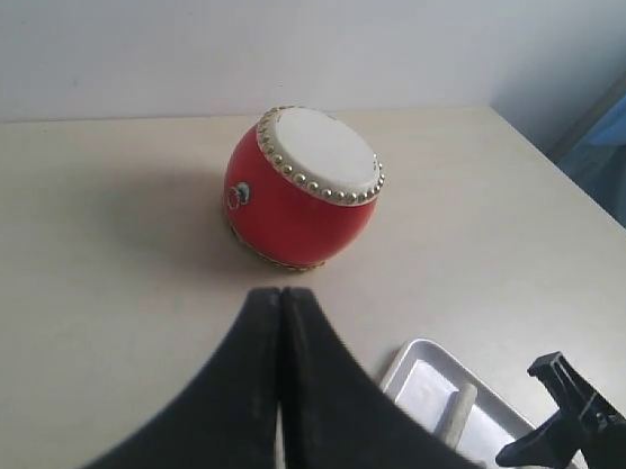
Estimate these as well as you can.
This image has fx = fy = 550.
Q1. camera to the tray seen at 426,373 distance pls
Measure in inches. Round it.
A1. 19 inches.

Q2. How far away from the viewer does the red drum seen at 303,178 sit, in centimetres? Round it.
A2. 44 centimetres.

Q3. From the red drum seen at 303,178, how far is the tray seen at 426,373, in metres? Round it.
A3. 0.21 metres.

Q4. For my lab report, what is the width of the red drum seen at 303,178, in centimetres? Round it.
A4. 13 centimetres.

